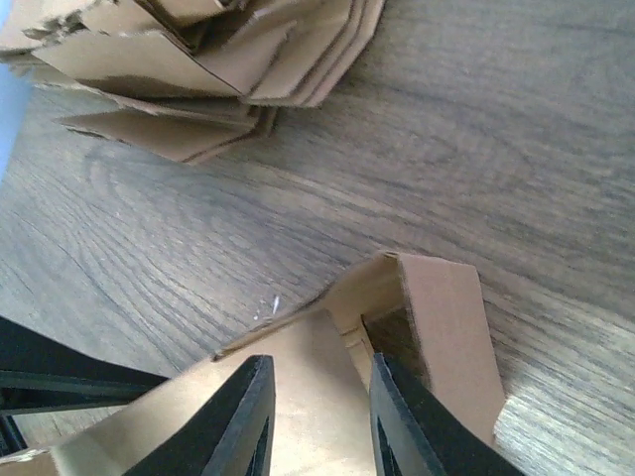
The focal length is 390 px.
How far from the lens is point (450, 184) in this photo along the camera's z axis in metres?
0.189

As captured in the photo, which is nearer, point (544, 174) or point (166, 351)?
point (544, 174)

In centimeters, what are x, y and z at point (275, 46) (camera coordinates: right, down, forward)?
(-2.5, -12.1, 24.2)

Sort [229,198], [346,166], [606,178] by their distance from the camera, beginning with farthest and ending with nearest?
[229,198] → [346,166] → [606,178]

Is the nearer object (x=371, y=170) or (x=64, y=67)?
(x=371, y=170)

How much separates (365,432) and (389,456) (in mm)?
23

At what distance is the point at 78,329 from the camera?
35.8 cm

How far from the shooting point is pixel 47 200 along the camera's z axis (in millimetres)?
436

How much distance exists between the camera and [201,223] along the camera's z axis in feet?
0.932

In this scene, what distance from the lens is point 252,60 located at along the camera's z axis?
244 millimetres

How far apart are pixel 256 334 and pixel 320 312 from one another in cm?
2.1

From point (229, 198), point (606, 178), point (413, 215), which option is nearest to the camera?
point (606, 178)

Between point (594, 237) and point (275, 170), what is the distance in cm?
17.5

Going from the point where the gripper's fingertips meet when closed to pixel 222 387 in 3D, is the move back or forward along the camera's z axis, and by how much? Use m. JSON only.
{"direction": "back", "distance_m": 0.022}

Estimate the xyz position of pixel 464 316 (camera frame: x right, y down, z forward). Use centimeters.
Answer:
(5.4, 2.9, 14.0)

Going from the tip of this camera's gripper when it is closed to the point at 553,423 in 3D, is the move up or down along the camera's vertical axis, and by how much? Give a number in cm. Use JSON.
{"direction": "down", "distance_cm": 4.0}

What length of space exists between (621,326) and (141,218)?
32.5 cm

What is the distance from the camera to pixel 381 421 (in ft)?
0.272

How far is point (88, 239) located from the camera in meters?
0.371

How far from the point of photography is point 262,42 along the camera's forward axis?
246mm

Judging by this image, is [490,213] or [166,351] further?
[166,351]

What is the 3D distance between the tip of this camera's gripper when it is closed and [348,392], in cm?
1.4

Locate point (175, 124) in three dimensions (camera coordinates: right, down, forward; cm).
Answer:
(-9.7, -7.8, 26.6)

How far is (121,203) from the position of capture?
0.348 meters

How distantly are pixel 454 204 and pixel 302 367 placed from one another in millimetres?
118

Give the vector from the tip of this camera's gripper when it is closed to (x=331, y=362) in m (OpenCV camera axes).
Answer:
(0.003, 0.000, 0.011)

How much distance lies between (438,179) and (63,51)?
26.2 centimetres
